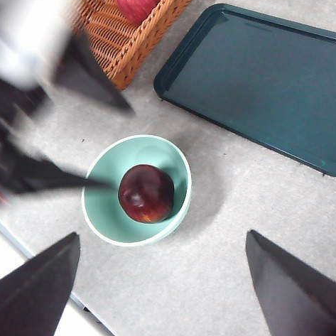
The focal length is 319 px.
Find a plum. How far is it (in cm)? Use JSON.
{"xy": [146, 193], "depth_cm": 30.6}
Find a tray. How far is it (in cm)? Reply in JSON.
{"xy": [278, 80], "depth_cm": 38.1}
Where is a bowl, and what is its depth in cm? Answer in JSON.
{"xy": [99, 209], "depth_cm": 33.5}
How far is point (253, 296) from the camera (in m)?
0.304
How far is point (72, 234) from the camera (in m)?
0.119
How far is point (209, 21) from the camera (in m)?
0.448
